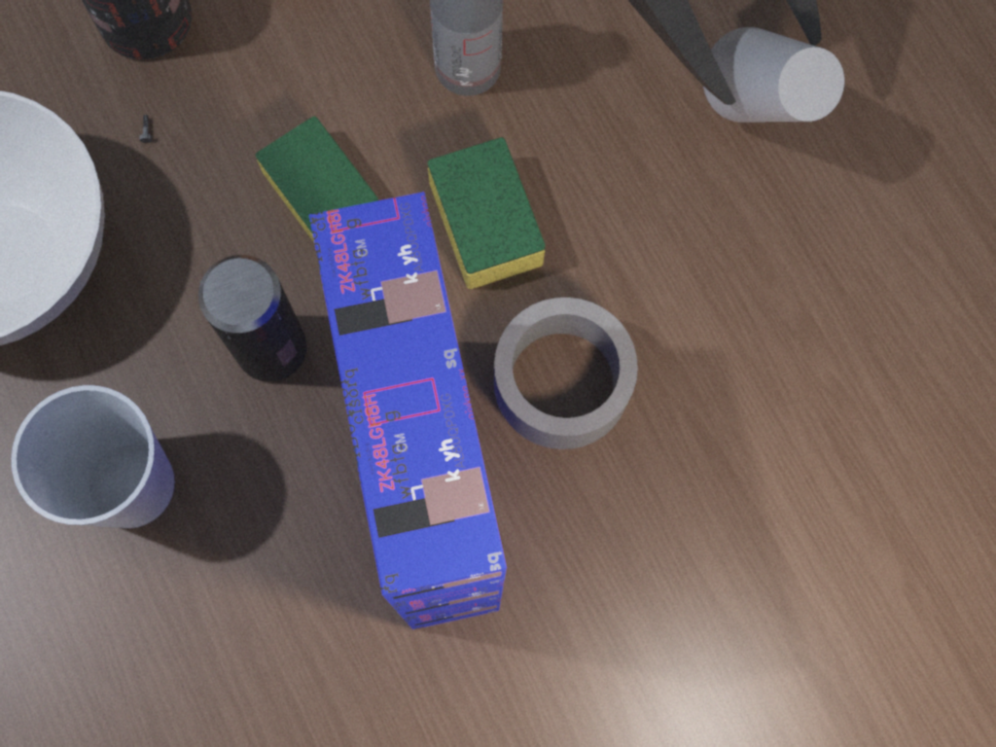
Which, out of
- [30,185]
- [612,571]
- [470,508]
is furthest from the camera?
[30,185]

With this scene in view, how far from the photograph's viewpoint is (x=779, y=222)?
97.1 cm

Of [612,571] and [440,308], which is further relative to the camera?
[612,571]

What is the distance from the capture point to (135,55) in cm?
98.9

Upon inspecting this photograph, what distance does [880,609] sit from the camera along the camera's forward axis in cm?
89.6

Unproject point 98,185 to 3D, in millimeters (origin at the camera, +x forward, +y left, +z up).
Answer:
(884, 279, 132)

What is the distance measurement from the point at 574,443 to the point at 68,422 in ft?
1.139

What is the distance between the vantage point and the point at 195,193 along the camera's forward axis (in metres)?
0.971

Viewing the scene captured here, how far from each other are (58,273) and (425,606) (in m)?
0.415

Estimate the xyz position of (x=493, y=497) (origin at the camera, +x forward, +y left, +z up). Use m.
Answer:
(0.913, 0.003, -0.090)

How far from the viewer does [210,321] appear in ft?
2.653

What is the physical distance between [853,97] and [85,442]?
0.638 metres

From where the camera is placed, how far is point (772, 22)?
1.014 m

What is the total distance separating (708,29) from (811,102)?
18.1 cm

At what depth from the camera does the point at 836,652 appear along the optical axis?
88.8 cm

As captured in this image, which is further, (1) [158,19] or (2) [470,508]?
(1) [158,19]

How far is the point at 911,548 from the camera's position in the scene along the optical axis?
0.907 metres
